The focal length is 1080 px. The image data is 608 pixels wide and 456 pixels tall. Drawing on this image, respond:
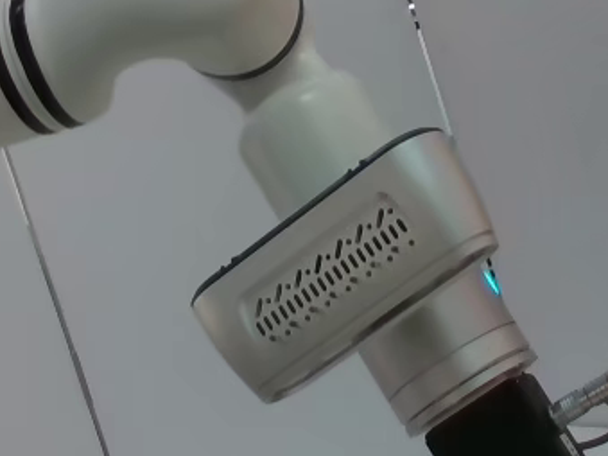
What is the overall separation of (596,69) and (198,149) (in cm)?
34.9

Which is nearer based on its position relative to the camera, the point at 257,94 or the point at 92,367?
the point at 257,94

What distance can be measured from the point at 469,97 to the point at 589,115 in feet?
0.523

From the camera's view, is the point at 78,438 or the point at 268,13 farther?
the point at 78,438

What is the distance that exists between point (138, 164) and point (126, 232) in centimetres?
6.0

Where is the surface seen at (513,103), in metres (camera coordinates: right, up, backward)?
(0.185, 0.111, -0.955)

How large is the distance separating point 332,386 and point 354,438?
5.3cm

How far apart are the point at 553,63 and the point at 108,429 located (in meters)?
0.482

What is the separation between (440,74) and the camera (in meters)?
1.043

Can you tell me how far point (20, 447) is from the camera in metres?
0.910

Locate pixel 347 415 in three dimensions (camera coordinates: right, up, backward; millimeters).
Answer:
(39, -173, -995)

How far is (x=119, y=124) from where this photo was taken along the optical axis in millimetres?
954

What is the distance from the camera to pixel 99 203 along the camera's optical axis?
0.944 meters

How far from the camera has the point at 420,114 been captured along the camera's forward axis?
3.417 feet

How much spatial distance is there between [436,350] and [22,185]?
612mm

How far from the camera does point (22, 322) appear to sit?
3.019 ft

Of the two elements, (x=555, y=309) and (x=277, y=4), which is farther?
(x=555, y=309)

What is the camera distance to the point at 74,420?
924mm

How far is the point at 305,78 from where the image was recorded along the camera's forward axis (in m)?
0.432

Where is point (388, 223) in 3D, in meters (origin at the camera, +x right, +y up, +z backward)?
(0.029, 0.002, -0.380)

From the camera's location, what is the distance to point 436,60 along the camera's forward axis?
3.406 ft
